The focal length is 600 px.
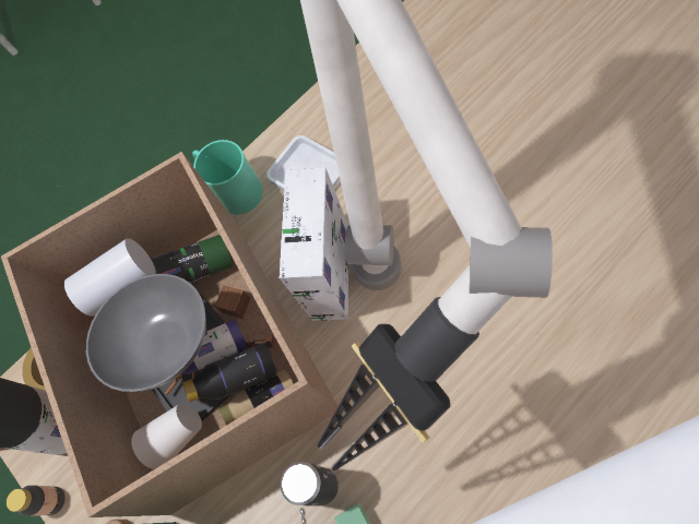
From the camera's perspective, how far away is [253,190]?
3.460 ft

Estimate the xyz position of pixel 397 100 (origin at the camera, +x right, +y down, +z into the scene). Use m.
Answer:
(0.040, -0.135, 0.503)

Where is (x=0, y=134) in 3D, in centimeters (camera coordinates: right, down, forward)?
(-128.8, -47.0, 222.0)

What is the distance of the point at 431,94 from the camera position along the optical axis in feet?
1.613

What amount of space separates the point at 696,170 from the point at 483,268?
26.32 inches

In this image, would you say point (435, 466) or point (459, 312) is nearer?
point (459, 312)

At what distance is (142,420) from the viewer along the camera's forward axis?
968mm

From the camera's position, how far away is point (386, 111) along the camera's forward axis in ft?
3.665

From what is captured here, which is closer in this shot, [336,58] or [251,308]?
[336,58]

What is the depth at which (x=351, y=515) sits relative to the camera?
32.75 inches

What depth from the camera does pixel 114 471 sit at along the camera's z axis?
80.8 centimetres

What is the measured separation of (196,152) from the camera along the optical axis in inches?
40.79

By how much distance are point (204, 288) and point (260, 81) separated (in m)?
1.273

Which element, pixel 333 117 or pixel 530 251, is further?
pixel 333 117

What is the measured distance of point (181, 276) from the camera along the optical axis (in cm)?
97.6

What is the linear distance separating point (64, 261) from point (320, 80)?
540 mm

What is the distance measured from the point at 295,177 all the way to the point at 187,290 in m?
0.224
